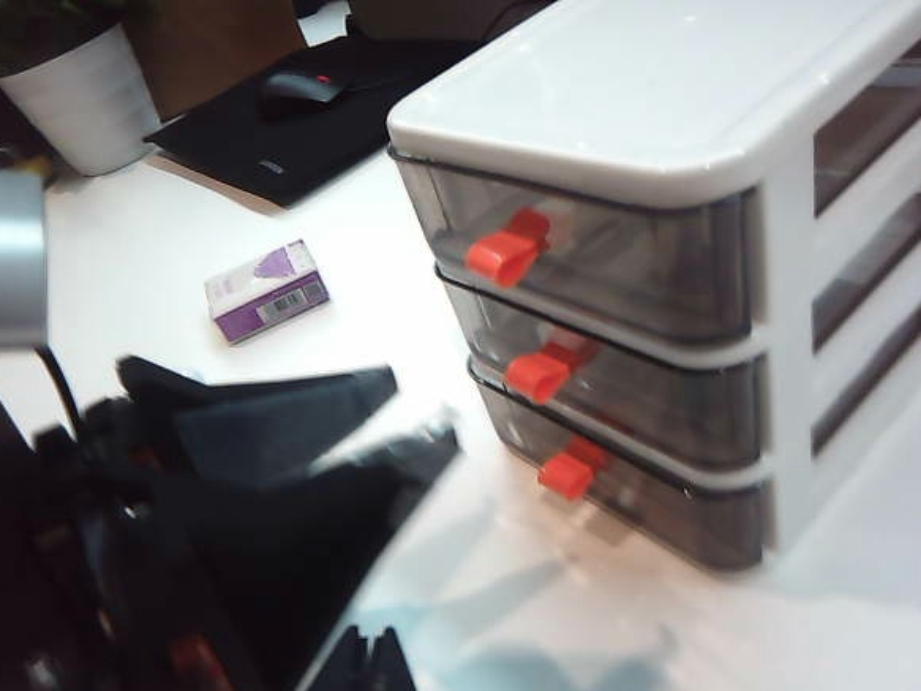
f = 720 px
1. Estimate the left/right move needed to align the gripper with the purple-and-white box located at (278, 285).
left: 103 mm
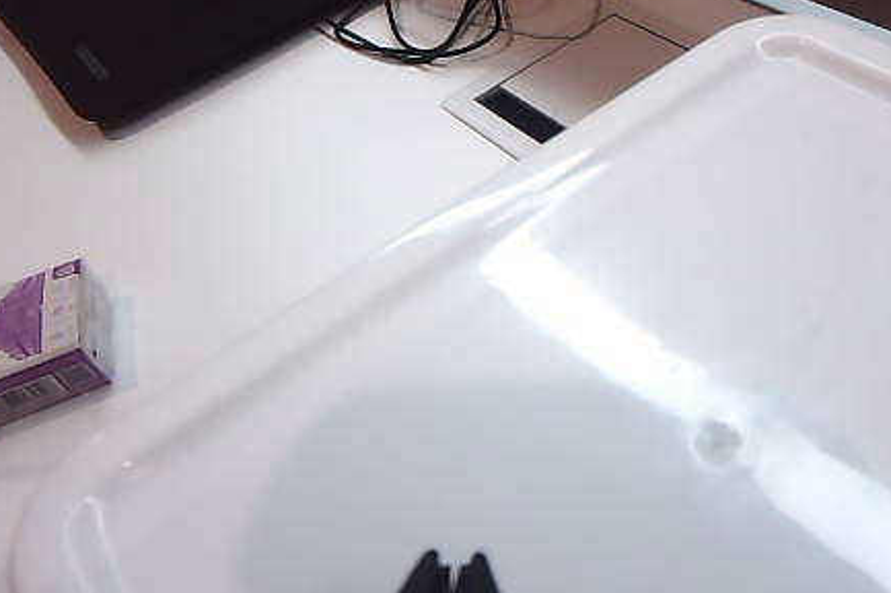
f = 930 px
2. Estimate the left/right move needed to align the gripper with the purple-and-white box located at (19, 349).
left: 192 mm
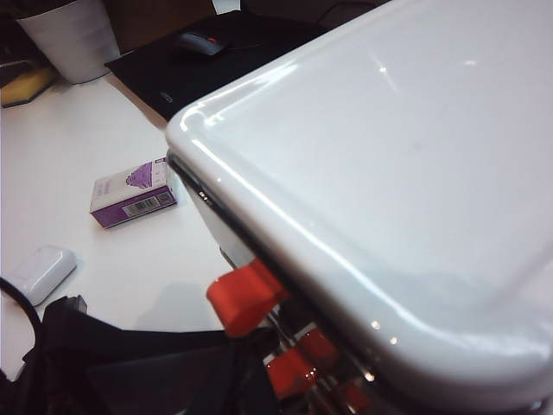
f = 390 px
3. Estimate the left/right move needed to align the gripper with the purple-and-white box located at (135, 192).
left: 132 mm
